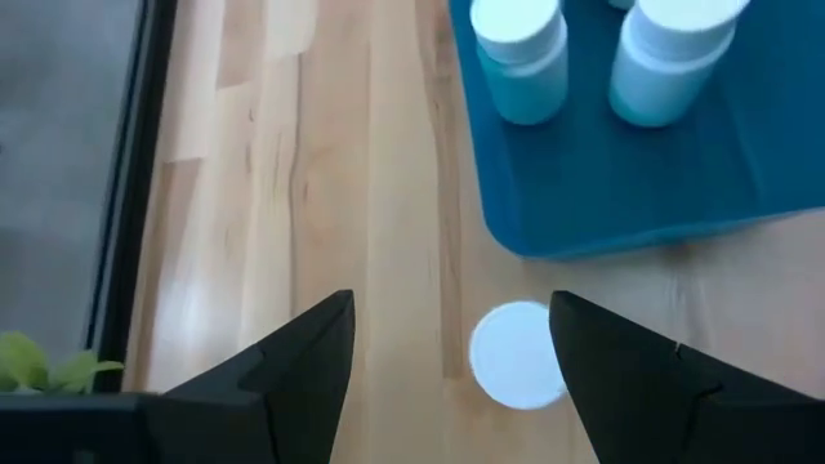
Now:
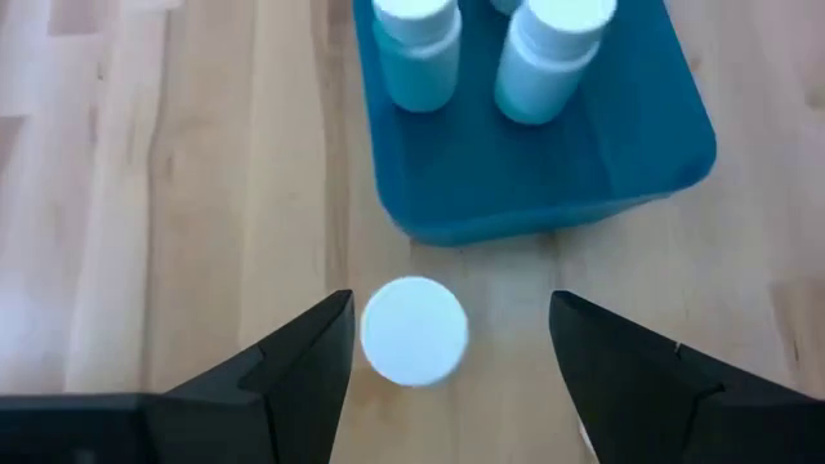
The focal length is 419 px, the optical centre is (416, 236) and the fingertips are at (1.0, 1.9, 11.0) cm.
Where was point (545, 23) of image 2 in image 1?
[662, 26]
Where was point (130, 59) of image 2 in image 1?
[272, 101]
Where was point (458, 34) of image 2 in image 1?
[564, 46]
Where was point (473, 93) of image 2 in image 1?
[587, 96]
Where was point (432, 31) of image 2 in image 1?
[535, 49]
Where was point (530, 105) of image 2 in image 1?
[649, 108]
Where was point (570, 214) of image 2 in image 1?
[698, 230]
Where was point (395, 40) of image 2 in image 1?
[497, 62]
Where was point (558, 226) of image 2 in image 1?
[688, 237]
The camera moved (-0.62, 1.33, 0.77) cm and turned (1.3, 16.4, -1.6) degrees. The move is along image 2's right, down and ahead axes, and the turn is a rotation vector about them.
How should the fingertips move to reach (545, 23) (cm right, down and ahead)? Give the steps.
Match in image 1: (662, 26)
Lens distortion: small
Corrected for the turn = (662, 26) rotated by (-1.3, -16.4, 1.6) degrees = (524, 65)
Shift in y = 65 - 23 = 42 px
Pixels from centre = 65 - 236 = -171 px
Depth = (focal length * move down - pixels from centre * move ahead) / shift = (419 * 1.33 - (-171) * 0.77) / 42 = (557.27 - (-131.67)) / 42 = 688.94 / 42 = 16.4 cm
Right of the camera = (x - centre x) * depth / focal length = (545 - 416) * 16.4 / 419 = 5.0 cm
Down from the camera = (y - centre y) * depth / focal length = (23 - 236) * 16.4 / 419 = -8.3 cm
From the fingertips = (right, down, depth) - fingertips = (5.0, -8.3, 16.4) - (1.0, 1.9, 11.0) = (4.0, -10.2, 5.4) cm
Would closing now pinch that exact spot? no
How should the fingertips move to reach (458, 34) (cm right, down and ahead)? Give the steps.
Match in image 1: (564, 46)
Lens distortion: small
Corrected for the turn = (564, 46) rotated by (-1.3, -16.4, 1.6) degrees = (442, 70)
Shift in y = 70 - 34 = 36 px
Pixels from centre = 70 - 236 = -166 px
Depth = (focal length * move down - pixels from centre * move ahead) / shift = (419 * 1.33 - (-166) * 0.77) / 36 = (557.27 - (-127.82)) / 36 = 685.09 / 36 = 19.0 cm
Right of the camera = (x - centre x) * depth / focal length = (458 - 416) * 19.0 / 419 = 1.9 cm
Down from the camera = (y - centre y) * depth / focal length = (34 - 236) * 19.0 / 419 = -9.2 cm
From the fingertips = (right, down, depth) - fingertips = (1.9, -9.2, 19.0) - (1.0, 1.9, 11.0) = (0.9, -11.1, 8.0) cm
Would closing now pinch that exact spot? no
